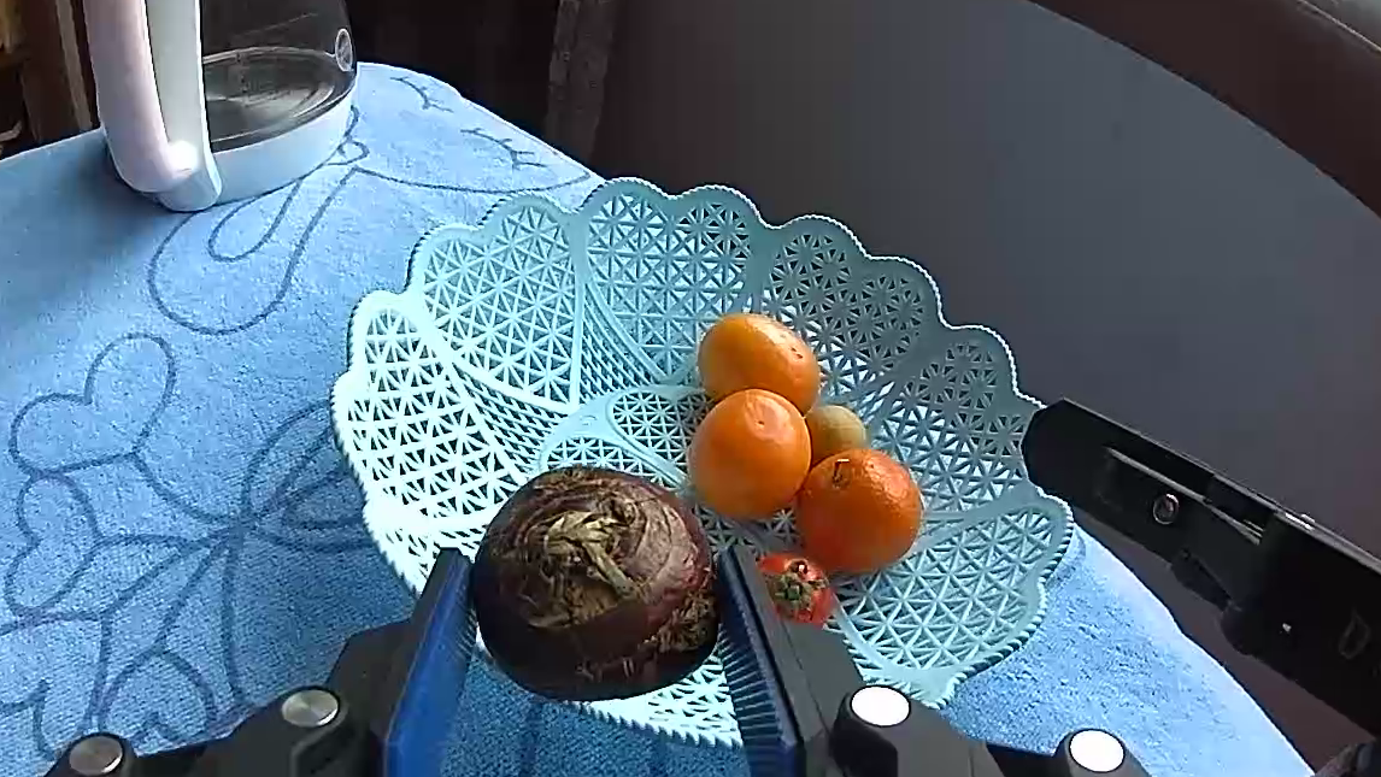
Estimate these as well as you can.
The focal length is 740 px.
> A horizontal line sweeps up the photo from the bottom edge. Which of the small yellow fruit @ x=832, y=427 or the red tomato @ x=798, y=584 does it touch first?
the red tomato
> Would cropping away the left half of the photo leave the part of the blue cloth @ x=22, y=487 in it?
no
